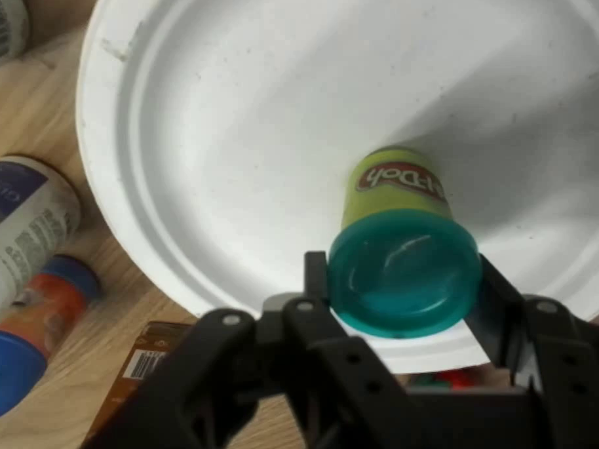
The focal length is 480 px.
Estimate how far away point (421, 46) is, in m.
0.161
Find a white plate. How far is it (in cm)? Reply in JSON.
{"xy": [257, 76], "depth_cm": 17.2}
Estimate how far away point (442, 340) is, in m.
0.234
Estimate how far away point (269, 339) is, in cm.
11.8
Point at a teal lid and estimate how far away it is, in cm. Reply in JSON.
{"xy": [403, 254], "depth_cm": 14.3}
